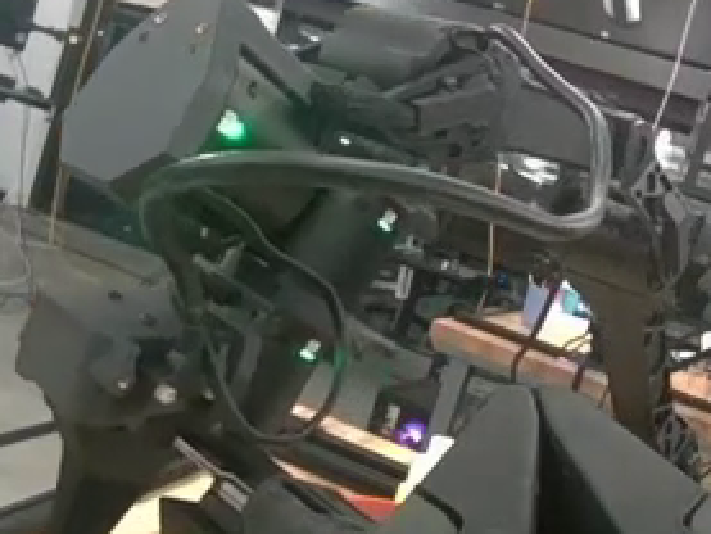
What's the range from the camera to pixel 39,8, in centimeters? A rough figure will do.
477 cm or so.
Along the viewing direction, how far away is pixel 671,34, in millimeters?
About 4008 mm from the camera.
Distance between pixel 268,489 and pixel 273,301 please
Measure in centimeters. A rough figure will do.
Looks like 7 cm.
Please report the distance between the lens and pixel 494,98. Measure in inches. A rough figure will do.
Roughly 13 in from the viewpoint.
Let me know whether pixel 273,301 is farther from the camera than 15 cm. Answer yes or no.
yes
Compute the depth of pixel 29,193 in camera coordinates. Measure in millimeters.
Estimated at 4928 mm.
